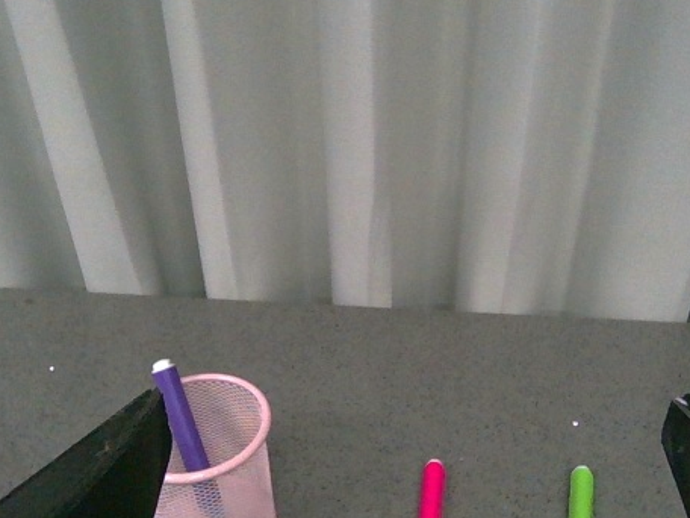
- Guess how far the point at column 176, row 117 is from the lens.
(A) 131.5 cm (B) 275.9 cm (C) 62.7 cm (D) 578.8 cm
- C
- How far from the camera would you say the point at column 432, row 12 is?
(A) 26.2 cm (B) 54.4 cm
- B
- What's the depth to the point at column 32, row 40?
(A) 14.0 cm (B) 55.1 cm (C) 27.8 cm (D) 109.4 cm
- B
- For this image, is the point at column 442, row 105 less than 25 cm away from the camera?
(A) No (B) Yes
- A
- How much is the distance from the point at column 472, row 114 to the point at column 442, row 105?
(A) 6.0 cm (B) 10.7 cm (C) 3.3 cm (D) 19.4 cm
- C
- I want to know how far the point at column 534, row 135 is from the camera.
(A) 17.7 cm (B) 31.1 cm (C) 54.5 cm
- C
